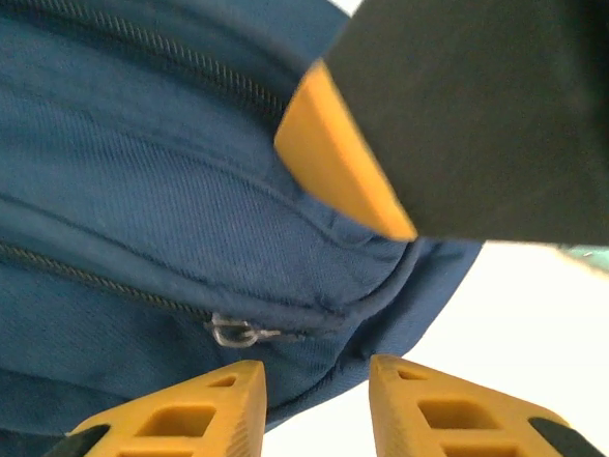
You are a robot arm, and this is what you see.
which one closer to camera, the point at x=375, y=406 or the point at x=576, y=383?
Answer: The point at x=375, y=406 is nearer the lens.
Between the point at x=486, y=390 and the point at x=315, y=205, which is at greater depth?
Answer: The more distant is the point at x=315, y=205.
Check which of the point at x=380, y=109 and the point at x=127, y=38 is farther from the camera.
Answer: The point at x=127, y=38 sits farther back.
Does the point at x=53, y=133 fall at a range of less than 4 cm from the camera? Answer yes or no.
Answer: No
